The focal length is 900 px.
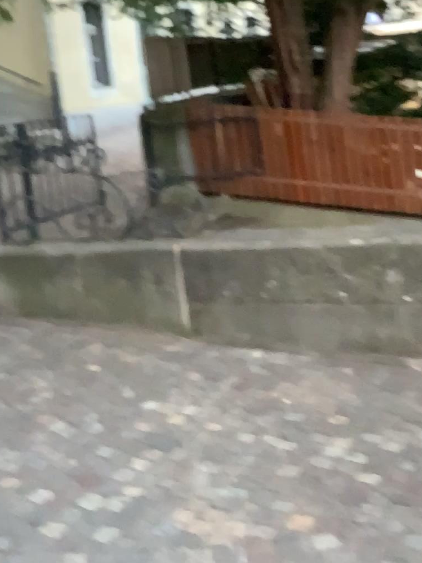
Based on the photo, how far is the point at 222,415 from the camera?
428 cm

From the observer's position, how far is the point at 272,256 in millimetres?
4909

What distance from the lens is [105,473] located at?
3.76 meters

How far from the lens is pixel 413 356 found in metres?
4.63

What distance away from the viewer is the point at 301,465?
12.1 ft

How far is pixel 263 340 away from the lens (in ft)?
16.6

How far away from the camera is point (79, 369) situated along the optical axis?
5037 millimetres

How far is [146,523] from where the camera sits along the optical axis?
10.9 ft

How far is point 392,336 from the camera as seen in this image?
4.65 metres
